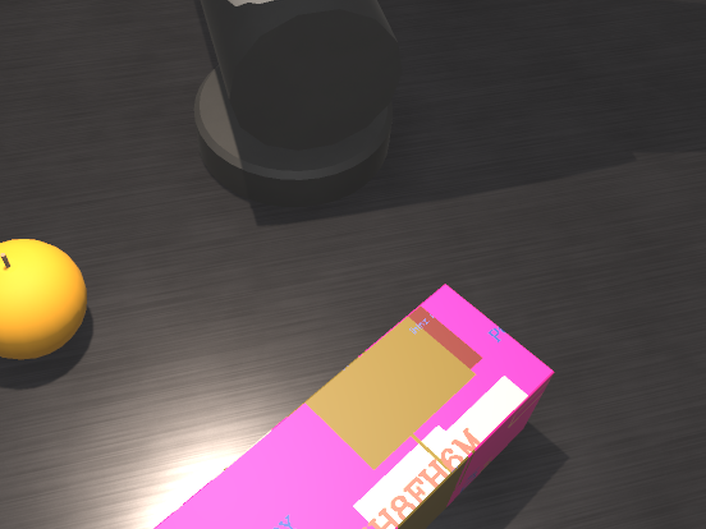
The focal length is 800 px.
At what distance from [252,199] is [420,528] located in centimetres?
24.4

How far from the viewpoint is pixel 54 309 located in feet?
1.403

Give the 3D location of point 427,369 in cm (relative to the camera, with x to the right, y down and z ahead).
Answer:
(3.7, 5.2, 39.8)

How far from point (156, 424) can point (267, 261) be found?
0.420ft

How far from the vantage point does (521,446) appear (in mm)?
450

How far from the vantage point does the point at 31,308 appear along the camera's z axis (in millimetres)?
420

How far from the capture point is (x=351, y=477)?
1.188 ft

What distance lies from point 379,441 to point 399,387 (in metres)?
0.030

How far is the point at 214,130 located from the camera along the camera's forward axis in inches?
20.95

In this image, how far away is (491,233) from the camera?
540 millimetres

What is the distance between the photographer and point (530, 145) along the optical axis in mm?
592

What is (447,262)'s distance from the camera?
52.3cm

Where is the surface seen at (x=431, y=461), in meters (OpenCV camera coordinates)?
(0.036, 0.091, 0.369)

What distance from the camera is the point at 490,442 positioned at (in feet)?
1.293

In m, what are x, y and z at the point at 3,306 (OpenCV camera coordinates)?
(-0.183, 0.022, 0.416)
